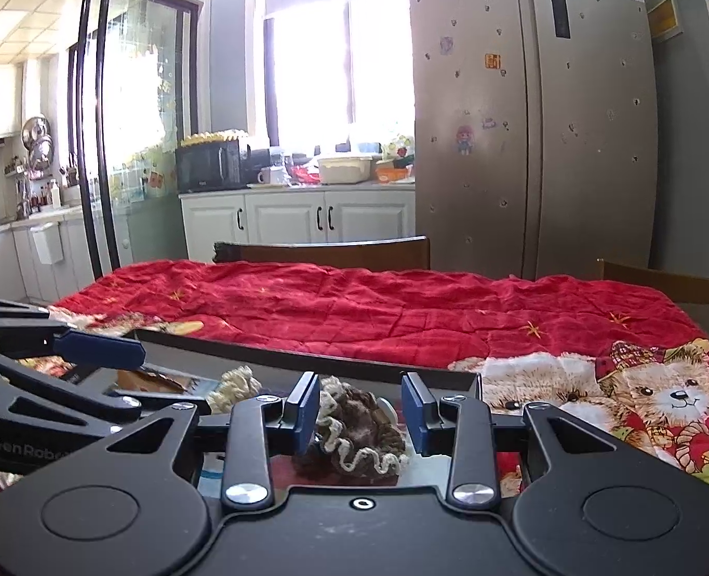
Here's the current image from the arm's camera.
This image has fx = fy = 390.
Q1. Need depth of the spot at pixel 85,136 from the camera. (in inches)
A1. 57.0

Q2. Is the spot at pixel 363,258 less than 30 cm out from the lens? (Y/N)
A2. N

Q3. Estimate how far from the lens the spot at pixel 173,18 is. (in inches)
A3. 72.0

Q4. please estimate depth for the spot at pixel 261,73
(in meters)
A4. 2.120

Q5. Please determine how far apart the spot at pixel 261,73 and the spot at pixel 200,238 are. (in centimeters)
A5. 110.1

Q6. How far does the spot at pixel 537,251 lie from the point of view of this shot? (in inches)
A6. 49.3

